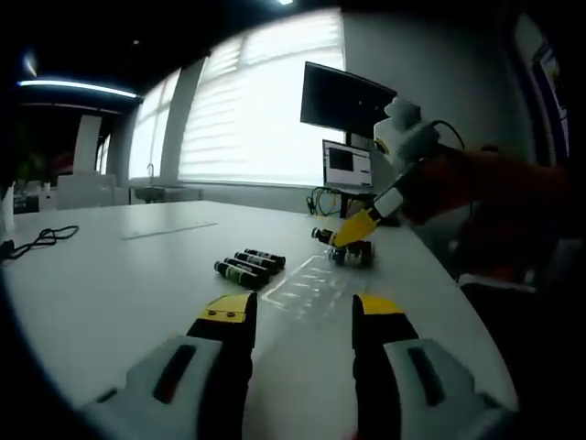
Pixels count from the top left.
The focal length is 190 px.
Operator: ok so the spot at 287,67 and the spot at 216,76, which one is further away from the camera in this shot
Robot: the spot at 216,76
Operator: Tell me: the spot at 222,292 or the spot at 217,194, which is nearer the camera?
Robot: the spot at 222,292
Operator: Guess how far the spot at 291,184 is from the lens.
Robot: 4.6 feet
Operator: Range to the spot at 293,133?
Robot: 4.7 feet
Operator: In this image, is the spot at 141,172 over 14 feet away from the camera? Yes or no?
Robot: no
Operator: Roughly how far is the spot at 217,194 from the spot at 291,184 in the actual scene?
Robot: 2.5 feet
